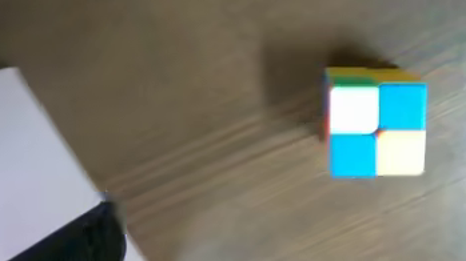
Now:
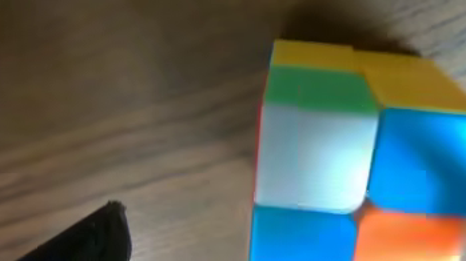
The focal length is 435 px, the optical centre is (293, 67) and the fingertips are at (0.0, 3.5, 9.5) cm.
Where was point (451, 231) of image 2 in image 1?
[416, 136]
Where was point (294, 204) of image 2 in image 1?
[349, 131]
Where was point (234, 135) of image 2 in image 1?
[307, 123]
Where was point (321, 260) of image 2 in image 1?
[363, 157]
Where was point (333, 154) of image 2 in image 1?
[362, 107]
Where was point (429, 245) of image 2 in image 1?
[408, 144]
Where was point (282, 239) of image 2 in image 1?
[346, 149]
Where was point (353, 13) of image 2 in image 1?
[363, 50]
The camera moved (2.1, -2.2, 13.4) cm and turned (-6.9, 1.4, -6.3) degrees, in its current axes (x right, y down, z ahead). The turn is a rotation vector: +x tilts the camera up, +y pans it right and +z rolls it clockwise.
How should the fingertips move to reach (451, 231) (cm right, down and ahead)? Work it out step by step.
Match in image 1: (416, 136)
Lens distortion: small
Without the rotation = (416, 136) rotated by (6.9, -1.4, 6.3) degrees = (398, 95)
Disparity in y = 95 − 231 = -136 px
Pixels from centre = 95 − 67 = 28 px
Depth = (focal length × move down − pixels from centre × move ahead) / disparity = (435 × (-2.2) − 28 × 13.4) / (-136) = (-957 − 375.2) / (-136) = -1332.2 / (-136) = 9.8 cm
Right of the camera = (x − centre x) × depth / focal length = (451 − 293) × 9.8 / 435 = 3.6 cm
Down from the camera = (y − centre y) × depth / focal length = (231 − 67) × 9.8 / 435 = 3.7 cm
Offset = (right, down, depth) − fingertips = (3.6, 3.7, 9.8) − (0.0, 3.5, 9.5) = (3.6, 0.2, 0.3) cm
Between the fingers? maybe
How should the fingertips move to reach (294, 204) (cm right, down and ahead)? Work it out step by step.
Match in image 1: (349, 131)
Lens distortion: small
Without the rotation = (349, 131) rotated by (6.9, -1.4, 6.3) degrees = (333, 83)
Disparity in y = 83 − 204 = -121 px
Pixels from centre = 83 − 67 = 16 px
Depth = (focal length × move down − pixels from centre × move ahead) / disparity = (435 × (-2.2) − 16 × 13.4) / (-121) = (-957 − 214.4) / (-121) = -1171.4 / (-121) = 9.7 cm
Right of the camera = (x − centre x) × depth / focal length = (294 − 293) × 9.7 / 435 = 0.0 cm
Down from the camera = (y − centre y) × depth / focal length = (204 − 67) × 9.7 / 435 = 3.1 cm
Offset = (right, down, depth) − fingertips = (0.0, 3.1, 9.7) − (0.0, 3.5, 9.5) = (0.0, -0.4, 0.2) cm
Between the fingers? yes
